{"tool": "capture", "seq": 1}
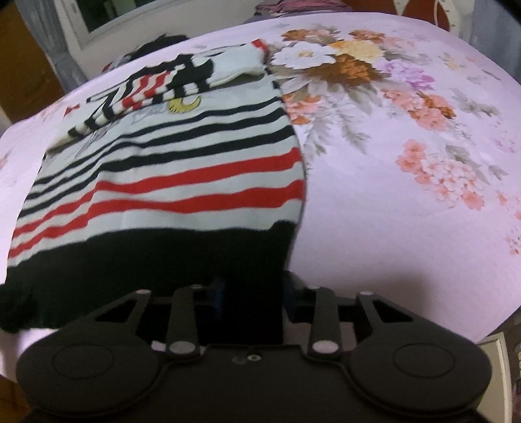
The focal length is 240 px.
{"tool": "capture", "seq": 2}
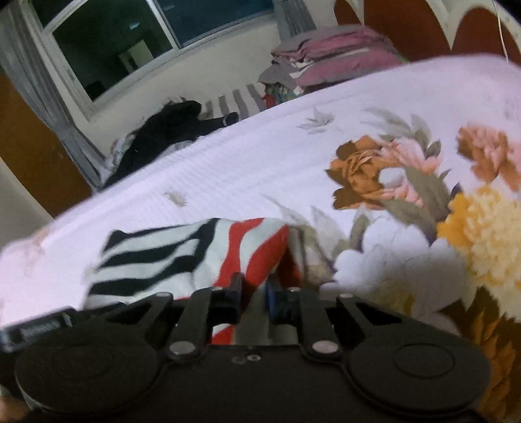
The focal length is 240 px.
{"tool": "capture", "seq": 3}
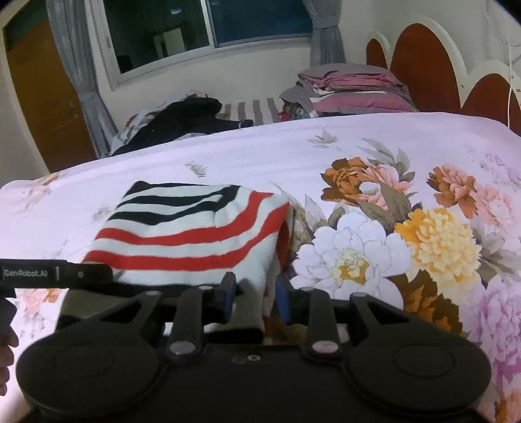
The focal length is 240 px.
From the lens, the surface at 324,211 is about 27.6 centimeters away.
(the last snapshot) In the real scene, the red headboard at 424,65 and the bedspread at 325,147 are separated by 101.7 centimeters, point to point.
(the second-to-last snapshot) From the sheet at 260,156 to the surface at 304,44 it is 70.3 centimeters.
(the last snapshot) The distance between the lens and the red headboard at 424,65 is 77.2 centimeters.
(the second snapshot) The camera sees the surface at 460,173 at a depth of 17.3 centimeters.
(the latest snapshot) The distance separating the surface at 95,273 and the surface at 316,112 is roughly 90.9 centimeters.
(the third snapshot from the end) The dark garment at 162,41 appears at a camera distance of 109.1 centimeters.
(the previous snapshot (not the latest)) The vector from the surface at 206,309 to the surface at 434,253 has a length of 16.8 centimeters.
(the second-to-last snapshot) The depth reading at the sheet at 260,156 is 30.7 centimeters.
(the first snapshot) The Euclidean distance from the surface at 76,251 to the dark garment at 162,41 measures 150.6 centimeters.
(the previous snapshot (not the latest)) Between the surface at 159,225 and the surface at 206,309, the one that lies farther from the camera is the surface at 159,225.
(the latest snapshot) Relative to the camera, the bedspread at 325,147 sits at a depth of 37.8 centimeters.
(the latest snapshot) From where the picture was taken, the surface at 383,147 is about 35.0 centimeters away.
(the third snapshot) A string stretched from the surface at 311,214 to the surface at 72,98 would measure 223.0 centimeters.
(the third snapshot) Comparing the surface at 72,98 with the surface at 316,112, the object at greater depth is the surface at 72,98.
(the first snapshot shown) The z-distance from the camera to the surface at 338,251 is 15.7 centimeters.
